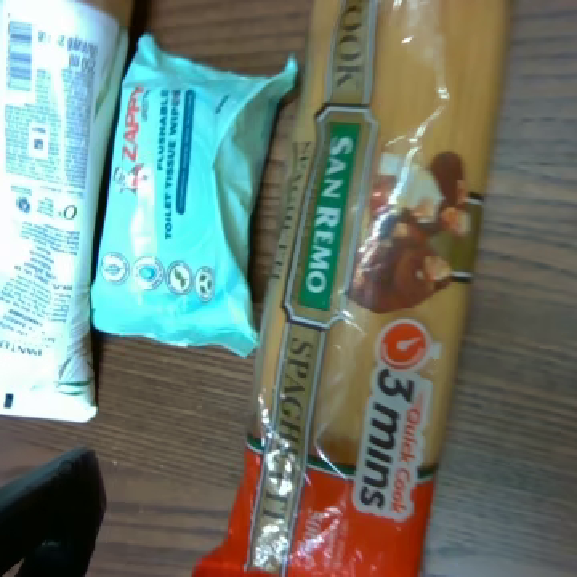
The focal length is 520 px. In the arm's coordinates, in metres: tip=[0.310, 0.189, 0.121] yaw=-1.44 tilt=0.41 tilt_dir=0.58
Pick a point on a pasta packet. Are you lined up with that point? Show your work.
Pasta packet: pixel (367, 295)
Where the gripper would land: (401, 366)
Error right in the picture ≈ -0.012 m
Error up in the picture ≈ 0.026 m
Picture right, in the arm's axes = (cos(yaw), sin(yaw)) = (cos(-1.44), sin(-1.44)) = (0.130, -0.991)
Picture up, in the arm's axes = (-sin(yaw), cos(yaw)) = (0.991, 0.130)
Move = error right × picture right + error up × picture up = -0.012 × (0.130, -0.991) + 0.026 × (0.991, 0.130) = (0.024, 0.015) m
Goal = tip + move = (0.310, 0.189) + (0.024, 0.015) = (0.334, 0.204) m
Distance to move = √(0.024² + 0.015²) = 0.028 m
Lined up (within 0.02 m)? 0.028 ≥ 0.02, so no
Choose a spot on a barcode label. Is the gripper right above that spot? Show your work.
Barcode label: pixel (20, 31)
Where the gripper would land: (401, 366)
Error right in the picture ≈ -0.152 m
Error up in the picture ≈ 0.129 m
Picture right, in the arm's axes = (cos(yaw), sin(yaw)) = (cos(-1.44), sin(-1.44)) = (0.130, -0.991)
Picture up, in the arm's axes = (-sin(yaw), cos(yaw)) = (0.991, 0.130)
Move = error right × picture right + error up × picture up = -0.152 × (0.130, -0.991) + 0.129 × (0.991, 0.130) = (0.108, 0.167) m
Goal = tip + move = (0.310, 0.189) + (0.108, 0.167) = (0.418, 0.356) m
Distance to move = √(0.108² + 0.167²) = 0.199 m
Lined up (within 0.02 m)? 0.199 ≥ 0.02, so no
